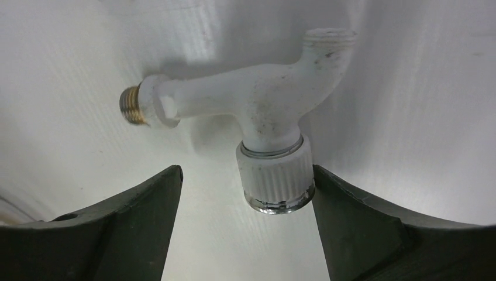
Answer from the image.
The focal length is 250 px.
Once the photo is flipped top to bottom, which side of the frame holds the brass threaded stub, left or right? Left
If the gripper pulled the brass threaded stub sideways toward itself, which way would the brass threaded stub slide, right or left, from the camera's view? Right
